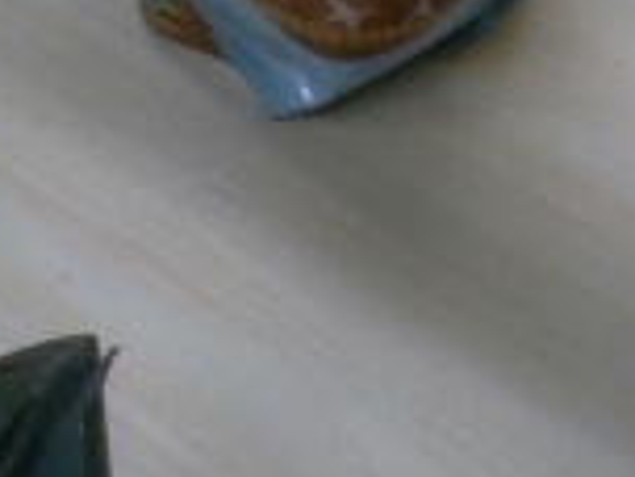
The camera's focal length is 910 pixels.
**Compute the depth of the point at (353, 140) in camera coordinates. In mm, please. Digits only.**
181

**How far from the camera would you say the point at (215, 115) is, in mm? Digits only.**
185

**What distance is there between the point at (22, 307) and the point at (332, 240), in mm? Digits only.**
55

**What's the 3D distance the point at (60, 85) to the point at (353, 140), in mm? Digits only.**
61

**distance camera the point at (60, 85)
In mm, please. Digits only.**
191

**Let me know the depth of the point at (474, 357). In mm, please. Digits only.**
152

